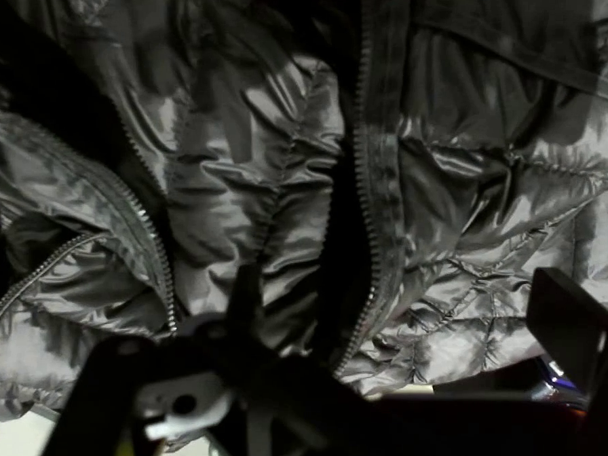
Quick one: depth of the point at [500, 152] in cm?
21.8 cm
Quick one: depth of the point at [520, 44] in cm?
20.0 cm
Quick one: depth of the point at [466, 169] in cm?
22.3 cm
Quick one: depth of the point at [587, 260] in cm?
32.6 cm
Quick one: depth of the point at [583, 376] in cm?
13.1 cm
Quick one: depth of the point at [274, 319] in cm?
26.0 cm
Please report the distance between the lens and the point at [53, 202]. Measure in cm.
21.1 cm
